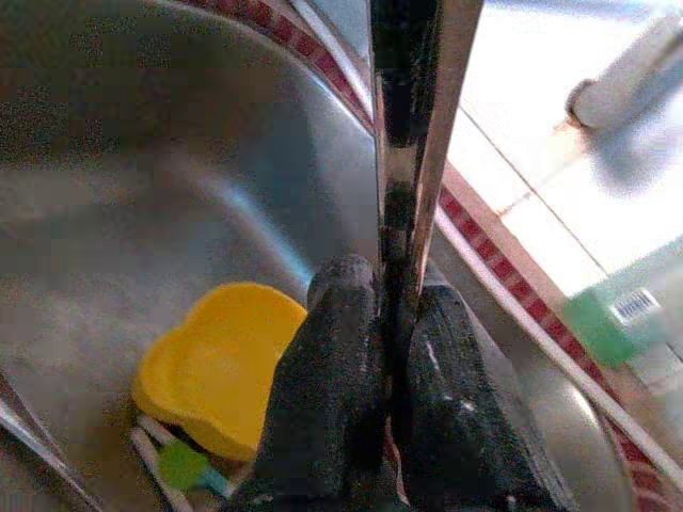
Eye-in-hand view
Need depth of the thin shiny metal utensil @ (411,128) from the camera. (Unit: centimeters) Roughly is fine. 6 centimeters
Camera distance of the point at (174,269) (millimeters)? 298 millimeters
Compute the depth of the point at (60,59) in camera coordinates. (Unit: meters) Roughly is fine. 0.22 meters
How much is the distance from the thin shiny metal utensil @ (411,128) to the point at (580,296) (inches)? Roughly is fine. 13 inches
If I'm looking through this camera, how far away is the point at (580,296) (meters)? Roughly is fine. 0.33 meters
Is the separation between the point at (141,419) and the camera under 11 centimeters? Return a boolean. false
